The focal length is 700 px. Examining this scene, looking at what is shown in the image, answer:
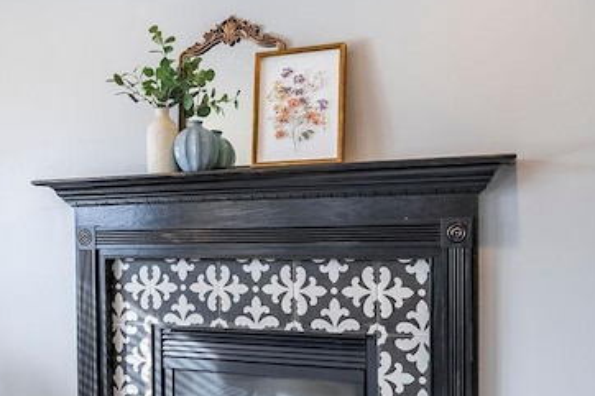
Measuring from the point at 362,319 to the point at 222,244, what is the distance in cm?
60

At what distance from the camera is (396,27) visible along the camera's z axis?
2555 mm

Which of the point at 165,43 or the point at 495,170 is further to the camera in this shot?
the point at 165,43

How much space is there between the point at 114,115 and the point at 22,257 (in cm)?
79

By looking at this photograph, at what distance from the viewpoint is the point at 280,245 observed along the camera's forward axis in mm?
2574

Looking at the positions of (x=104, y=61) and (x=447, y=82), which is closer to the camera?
(x=447, y=82)

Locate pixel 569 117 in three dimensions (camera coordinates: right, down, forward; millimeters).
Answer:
(871, -255, 2356)

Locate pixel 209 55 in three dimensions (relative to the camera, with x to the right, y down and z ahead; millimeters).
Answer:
(-353, -565, 2790)

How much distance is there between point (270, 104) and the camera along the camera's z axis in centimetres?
266

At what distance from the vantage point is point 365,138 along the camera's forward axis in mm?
2574

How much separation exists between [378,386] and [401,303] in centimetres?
32

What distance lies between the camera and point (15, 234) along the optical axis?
3079mm

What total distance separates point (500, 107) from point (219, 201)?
3.42ft

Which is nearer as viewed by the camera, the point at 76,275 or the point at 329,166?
the point at 329,166

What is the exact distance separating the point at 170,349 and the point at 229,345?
264 millimetres

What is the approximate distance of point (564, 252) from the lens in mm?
2338

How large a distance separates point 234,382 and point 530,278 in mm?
1159

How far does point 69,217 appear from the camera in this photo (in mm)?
2980

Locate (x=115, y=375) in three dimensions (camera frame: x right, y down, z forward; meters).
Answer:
(-0.76, 0.75, 2.83)

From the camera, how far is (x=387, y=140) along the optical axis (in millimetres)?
2548

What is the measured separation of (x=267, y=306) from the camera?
8.59 feet
